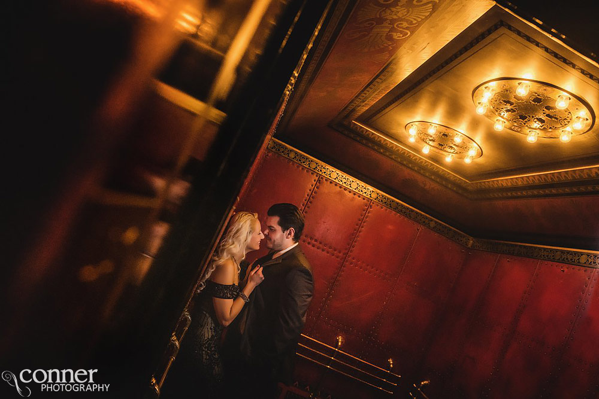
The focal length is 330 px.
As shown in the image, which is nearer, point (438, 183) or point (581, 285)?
point (581, 285)

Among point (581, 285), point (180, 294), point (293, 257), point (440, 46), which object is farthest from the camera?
point (581, 285)

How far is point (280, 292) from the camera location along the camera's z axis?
3.23m

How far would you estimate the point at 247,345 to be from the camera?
10.0 ft

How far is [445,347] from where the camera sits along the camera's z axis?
639cm

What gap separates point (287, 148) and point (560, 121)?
13.3 feet

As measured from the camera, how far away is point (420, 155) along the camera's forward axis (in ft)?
18.1

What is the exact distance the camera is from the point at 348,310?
20.5ft

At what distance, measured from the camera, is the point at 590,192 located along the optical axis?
3990 mm

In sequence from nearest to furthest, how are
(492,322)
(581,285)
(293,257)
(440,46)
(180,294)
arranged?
(180,294)
(440,46)
(293,257)
(581,285)
(492,322)

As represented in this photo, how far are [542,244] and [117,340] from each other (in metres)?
6.72

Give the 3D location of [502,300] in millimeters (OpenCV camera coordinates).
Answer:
(3636, 1810, 5859)

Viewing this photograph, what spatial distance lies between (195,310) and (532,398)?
16.3 feet

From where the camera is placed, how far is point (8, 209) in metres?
0.38

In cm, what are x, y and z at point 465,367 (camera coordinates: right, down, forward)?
(298, 302, 588)

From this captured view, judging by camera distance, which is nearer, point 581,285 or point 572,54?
point 572,54

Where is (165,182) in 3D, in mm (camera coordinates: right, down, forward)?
(-222, -28, 542)

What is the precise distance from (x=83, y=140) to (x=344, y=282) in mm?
6183

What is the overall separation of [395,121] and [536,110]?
1.75 metres

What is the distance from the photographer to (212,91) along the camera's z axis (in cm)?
56

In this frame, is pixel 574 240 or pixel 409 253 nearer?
pixel 574 240

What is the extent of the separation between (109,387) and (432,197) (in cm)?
658

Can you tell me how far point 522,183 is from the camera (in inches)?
187
